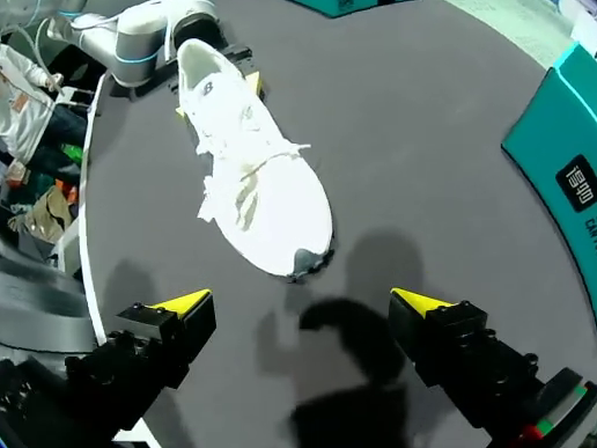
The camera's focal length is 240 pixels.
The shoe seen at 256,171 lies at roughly 0.192 m from the camera.
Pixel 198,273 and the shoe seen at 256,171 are 0.142 m apart.
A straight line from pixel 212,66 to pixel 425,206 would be 0.287 m long.
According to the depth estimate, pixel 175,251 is 0.272 m from the camera.
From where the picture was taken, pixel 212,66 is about 0.234 m away.
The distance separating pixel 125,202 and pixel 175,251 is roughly 0.148 m.
